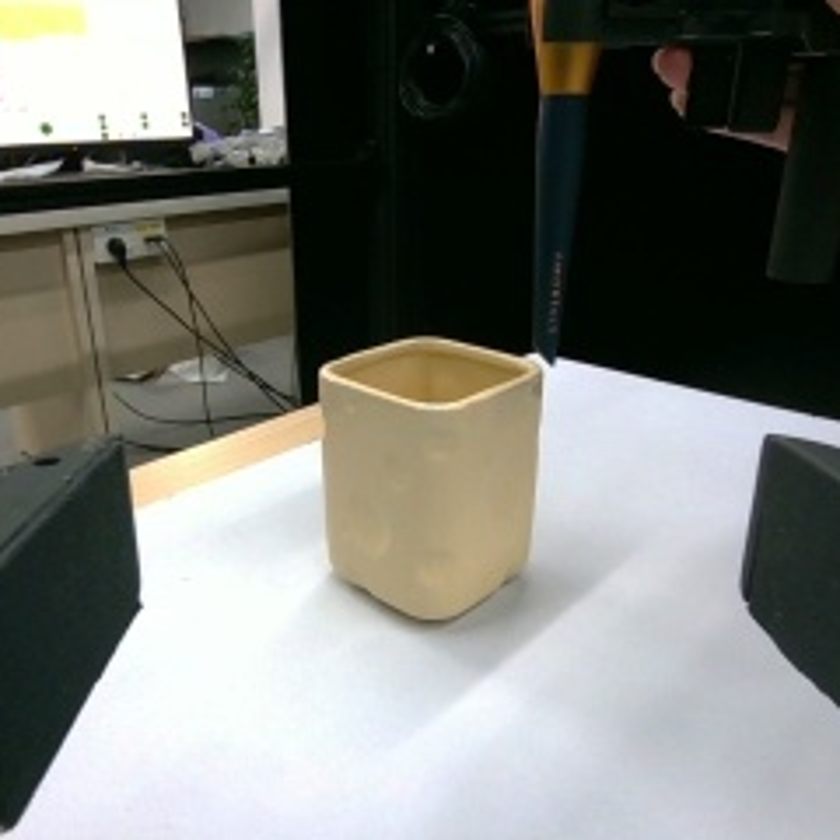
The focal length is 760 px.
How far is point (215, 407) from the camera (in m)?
1.950
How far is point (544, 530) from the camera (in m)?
0.425
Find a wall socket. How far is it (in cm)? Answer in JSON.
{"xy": [138, 232], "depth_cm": 153.6}
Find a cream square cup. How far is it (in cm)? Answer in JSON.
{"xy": [460, 540], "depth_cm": 32.2}
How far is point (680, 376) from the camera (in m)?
1.200
